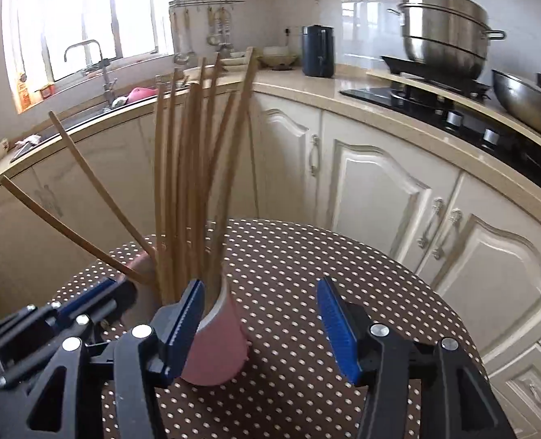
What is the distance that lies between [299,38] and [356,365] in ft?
5.388

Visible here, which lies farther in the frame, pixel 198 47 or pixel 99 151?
pixel 198 47

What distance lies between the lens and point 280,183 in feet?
3.356

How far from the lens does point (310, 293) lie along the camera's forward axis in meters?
0.270

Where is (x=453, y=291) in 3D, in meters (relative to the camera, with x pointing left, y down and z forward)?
(-0.457, 0.180, 0.487)

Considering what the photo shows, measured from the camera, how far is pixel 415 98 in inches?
23.28

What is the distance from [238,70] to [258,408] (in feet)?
4.648

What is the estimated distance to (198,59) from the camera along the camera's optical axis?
1.197m

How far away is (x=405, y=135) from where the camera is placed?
18.25 inches

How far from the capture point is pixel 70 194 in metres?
0.695

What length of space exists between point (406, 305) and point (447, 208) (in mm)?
329

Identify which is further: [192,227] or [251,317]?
[251,317]

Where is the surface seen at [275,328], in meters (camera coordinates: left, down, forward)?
(-0.006, 0.111, 0.239)

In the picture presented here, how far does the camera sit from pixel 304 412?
17.0cm

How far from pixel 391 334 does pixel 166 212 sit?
14.7 cm

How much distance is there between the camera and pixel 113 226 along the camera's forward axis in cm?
86.8

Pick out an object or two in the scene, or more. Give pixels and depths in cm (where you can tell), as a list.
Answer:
- steel pot (442, 37)
- dark jug (319, 51): 84.3 cm
- tap (107, 82): 88.3 cm
- wok (536, 103)

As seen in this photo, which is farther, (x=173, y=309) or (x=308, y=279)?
(x=308, y=279)
